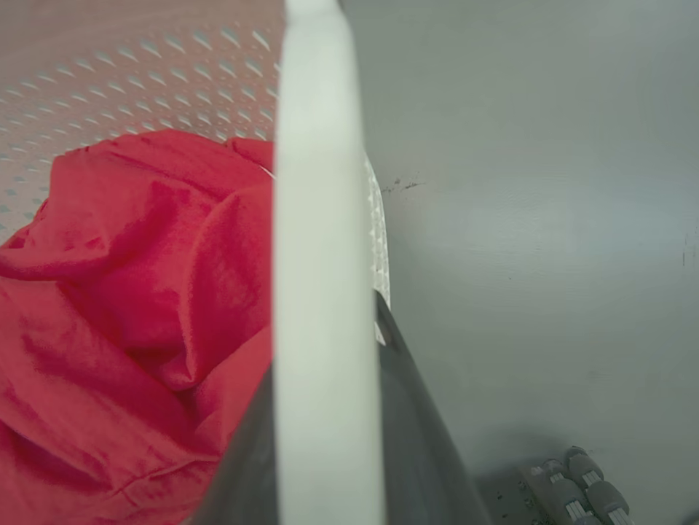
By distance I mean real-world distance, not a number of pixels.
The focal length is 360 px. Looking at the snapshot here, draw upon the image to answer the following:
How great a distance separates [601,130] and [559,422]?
0.856ft

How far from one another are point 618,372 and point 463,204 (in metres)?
0.20

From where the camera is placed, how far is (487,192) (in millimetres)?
334

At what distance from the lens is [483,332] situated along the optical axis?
32.4 centimetres

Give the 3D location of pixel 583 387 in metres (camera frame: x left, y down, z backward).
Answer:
(-0.203, 0.108, -0.299)

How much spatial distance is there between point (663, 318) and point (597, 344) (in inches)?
2.21

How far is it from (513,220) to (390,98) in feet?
0.56

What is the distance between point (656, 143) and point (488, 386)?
25.3cm

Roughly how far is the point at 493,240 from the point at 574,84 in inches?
6.15

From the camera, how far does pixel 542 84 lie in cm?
33.5

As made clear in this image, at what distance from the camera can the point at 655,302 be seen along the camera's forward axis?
28.6 centimetres

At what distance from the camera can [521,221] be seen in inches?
12.67

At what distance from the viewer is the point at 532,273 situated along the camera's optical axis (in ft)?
1.03

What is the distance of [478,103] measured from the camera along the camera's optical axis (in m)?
0.35

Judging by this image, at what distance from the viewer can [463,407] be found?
0.33m

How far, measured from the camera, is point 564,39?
0.33 m

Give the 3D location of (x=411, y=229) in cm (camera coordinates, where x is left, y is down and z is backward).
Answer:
(-6.0, -3.2, -35.2)

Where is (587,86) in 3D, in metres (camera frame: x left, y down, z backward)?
(-0.212, -0.157, -0.324)
